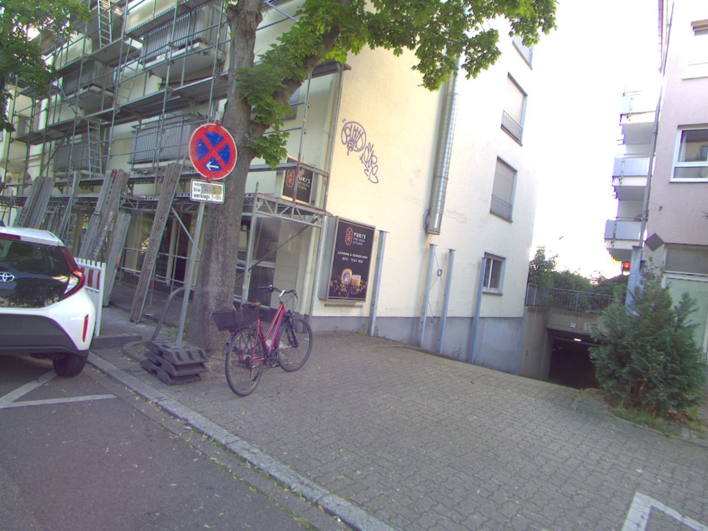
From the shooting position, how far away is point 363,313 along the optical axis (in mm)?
9858

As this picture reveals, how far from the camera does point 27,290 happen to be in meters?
4.28

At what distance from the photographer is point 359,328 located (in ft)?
32.1

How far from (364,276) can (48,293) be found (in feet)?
19.3

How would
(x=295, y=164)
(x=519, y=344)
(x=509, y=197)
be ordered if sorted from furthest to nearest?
(x=519, y=344)
(x=509, y=197)
(x=295, y=164)

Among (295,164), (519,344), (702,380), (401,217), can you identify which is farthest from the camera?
(519,344)

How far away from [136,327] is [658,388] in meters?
8.16

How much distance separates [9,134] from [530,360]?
26723 millimetres

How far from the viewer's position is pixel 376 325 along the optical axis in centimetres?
1012

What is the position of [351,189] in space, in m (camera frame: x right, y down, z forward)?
(-0.04, -1.52, 9.17)

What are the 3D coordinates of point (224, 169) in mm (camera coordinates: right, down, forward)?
(-1498, -1068, 5154)

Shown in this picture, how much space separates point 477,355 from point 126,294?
10823mm

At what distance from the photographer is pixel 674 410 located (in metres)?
5.70

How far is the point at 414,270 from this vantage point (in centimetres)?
1128

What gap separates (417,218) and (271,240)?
12.4 ft

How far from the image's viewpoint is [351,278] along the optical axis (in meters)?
9.02

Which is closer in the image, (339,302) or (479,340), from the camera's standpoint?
(339,302)

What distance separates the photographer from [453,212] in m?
12.5

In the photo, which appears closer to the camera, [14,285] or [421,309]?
[14,285]

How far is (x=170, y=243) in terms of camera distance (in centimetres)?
1263

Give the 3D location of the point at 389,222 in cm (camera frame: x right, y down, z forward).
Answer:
(84, -97, 1023)

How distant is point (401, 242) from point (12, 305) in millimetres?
7846

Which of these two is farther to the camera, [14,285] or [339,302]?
[339,302]
